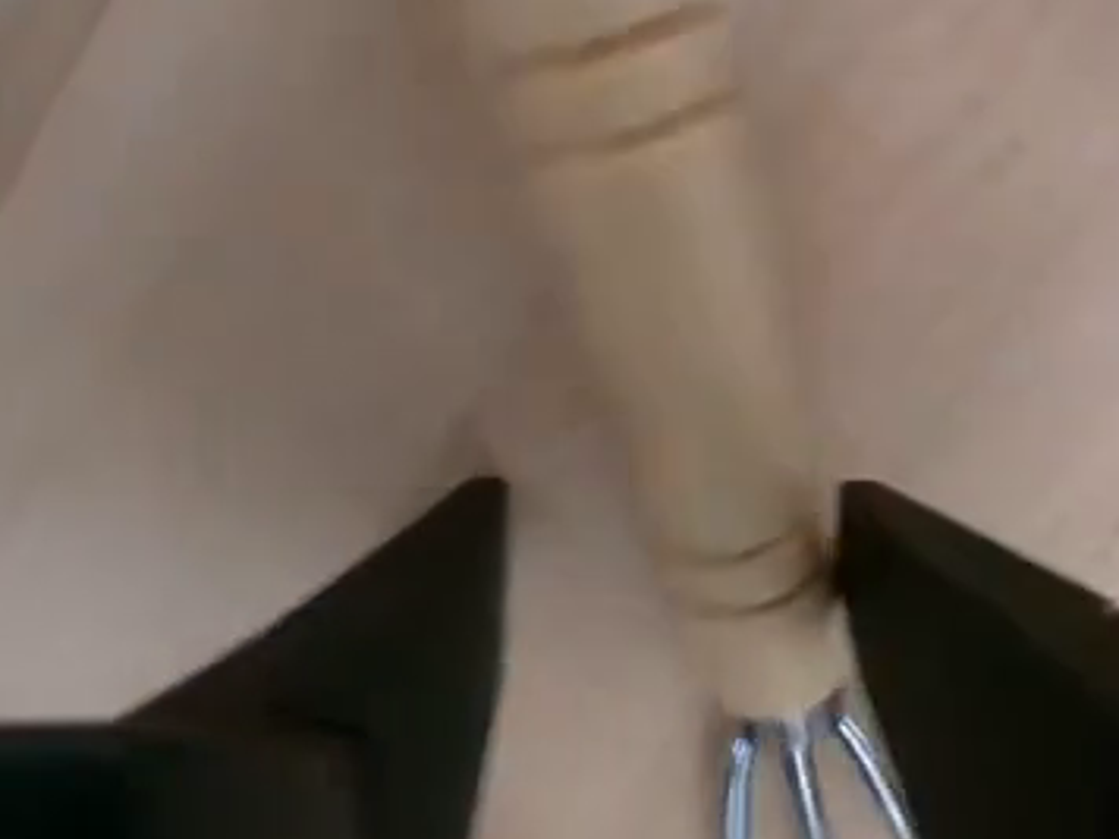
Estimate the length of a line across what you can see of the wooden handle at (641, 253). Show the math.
Physical span ≈ 1.8 cm
Edge pixels: (569, 279), (756, 214)
Apparent span = √((756 − 569)² + (279 − 214)²) = 198 px
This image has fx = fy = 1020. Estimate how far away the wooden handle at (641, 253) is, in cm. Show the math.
Distance from the camera = focal length × physical span / apparent span = 1020 × 1.8 / 198 = 9.3 cm
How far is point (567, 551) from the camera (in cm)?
11.5
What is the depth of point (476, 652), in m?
0.087
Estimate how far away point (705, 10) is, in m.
0.091
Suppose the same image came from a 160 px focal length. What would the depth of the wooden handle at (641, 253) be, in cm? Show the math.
Distance from the camera = focal length × physical span / apparent span = 160 × 1.8 / 198 = 1.5 cm
